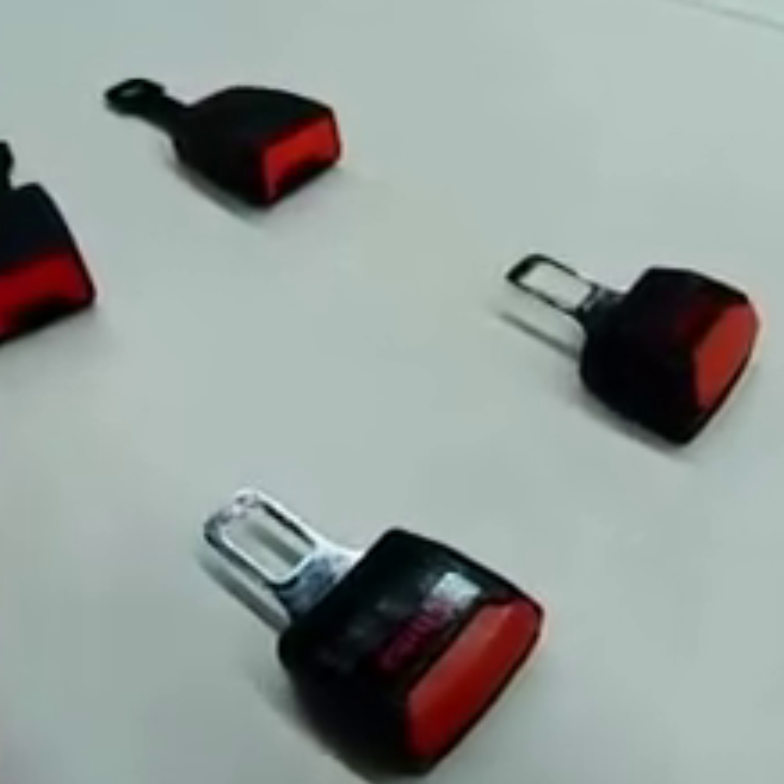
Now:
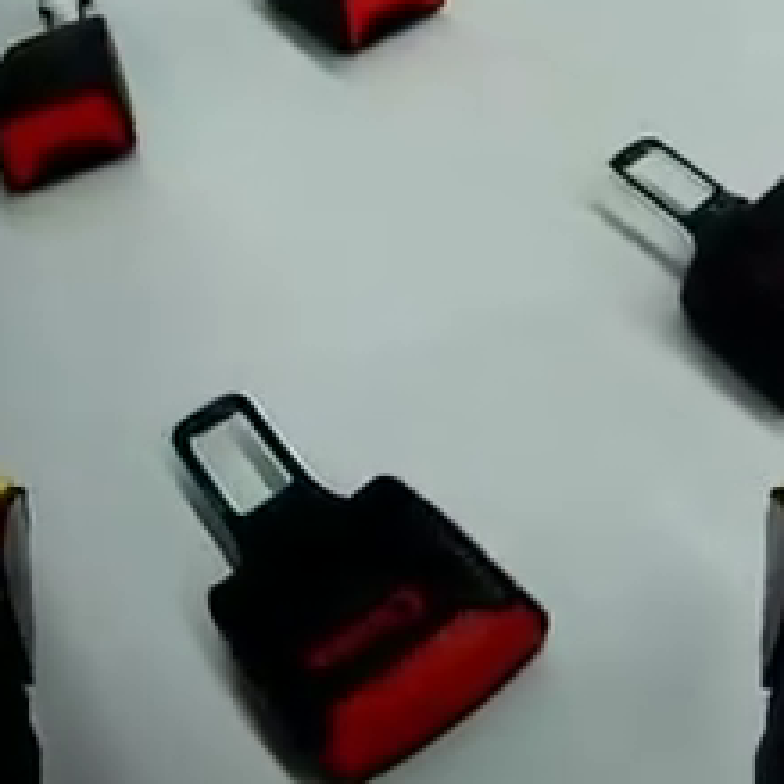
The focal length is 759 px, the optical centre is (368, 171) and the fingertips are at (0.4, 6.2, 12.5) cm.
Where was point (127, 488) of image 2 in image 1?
[170, 590]
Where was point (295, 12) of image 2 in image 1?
[209, 172]
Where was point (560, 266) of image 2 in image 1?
[474, 360]
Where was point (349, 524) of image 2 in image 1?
[376, 566]
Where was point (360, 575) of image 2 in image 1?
[396, 600]
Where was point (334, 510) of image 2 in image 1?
[360, 559]
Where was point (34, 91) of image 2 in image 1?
out of view
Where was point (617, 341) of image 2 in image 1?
[534, 412]
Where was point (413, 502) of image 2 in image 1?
[419, 543]
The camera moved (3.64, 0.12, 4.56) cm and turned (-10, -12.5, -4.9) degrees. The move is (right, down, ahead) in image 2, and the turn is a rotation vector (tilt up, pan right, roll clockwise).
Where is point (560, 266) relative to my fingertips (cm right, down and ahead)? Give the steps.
Match in image 1: (474, 360)
Lens distortion: small
Without the rotation = (474, 360) rotated by (10, 12.5, 4.9) degrees = (634, 246)
Shift in x = 634 − 560 = 74 px
Pixels from centre = 634 − 368 = 266 px
Depth = (focal length × move right − pixels from centre × move ahead) / shift = (759 × 3.64 − 266 × 4.56) / 74 = (2762.76 − 1212.96) / 74 = 1549.8 / 74 = 20.9 cm
Right of the camera = (x − centre x) × depth / focal length = (560 − 368) × 20.9 / 759 = 5.3 cm
Down from the camera = (y − centre y) × depth / focal length = (266 − 171) × 20.9 / 759 = 2.6 cm
From the fingertips = (right, down, depth) − fingertips = (5.3, 2.6, 20.9) − (0.4, 6.2, 12.5) = (4.9, -3.6, 8.4) cm
Between the fingers? no
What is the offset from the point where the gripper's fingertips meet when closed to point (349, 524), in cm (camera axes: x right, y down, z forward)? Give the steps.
Match in image 1: (376, 566)
Lens distortion: significant, but it mostly cancels in the depth
Without the rotation = (376, 566) rotated by (10, 12.5, 4.9) degrees = (511, 422)
Shift in x = 511 − 349 = 162 px
Pixels from centre = 511 − 368 = 143 px
Depth = (focal length × move right − pixels from centre × move ahead) / shift = (759 × 3.64 − 143 × 4.56) / 162 = (2762.76 − 652.08) / 162 = 2110.68 / 162 = 13.0 cm
Right of the camera ≈ -0.4 cm
Down from the camera ≈ 6.6 cm
From the fingertips = (right, down, depth) − fingertips = (-0.4, 6.6, 13.0) − (0.4, 6.2, 12.5) = (-0.8, 0.4, 0.5) cm
Between the fingers? yes
